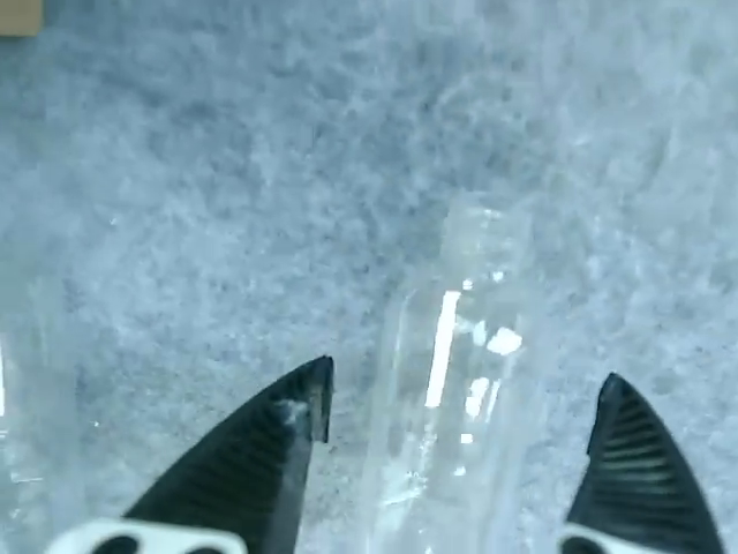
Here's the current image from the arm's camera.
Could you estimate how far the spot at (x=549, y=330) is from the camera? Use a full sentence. Along the camera's viewing axis, the spot at (x=549, y=330) is 147 millimeters out.
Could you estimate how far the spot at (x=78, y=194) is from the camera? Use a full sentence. Along the camera's viewing axis, the spot at (x=78, y=194) is 137 millimeters out.
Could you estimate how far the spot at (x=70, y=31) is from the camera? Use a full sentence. Along the camera's viewing axis, the spot at (x=70, y=31) is 122 millimeters out.
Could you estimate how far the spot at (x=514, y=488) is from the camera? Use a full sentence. Along the camera's viewing axis, the spot at (x=514, y=488) is 172 millimeters out.
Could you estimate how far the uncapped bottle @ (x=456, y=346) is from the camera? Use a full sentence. Along the camera's viewing axis, the uncapped bottle @ (x=456, y=346) is 151 millimeters out.
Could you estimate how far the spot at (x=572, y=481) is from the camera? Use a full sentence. Along the camera's viewing axis, the spot at (x=572, y=481) is 170 millimeters out.
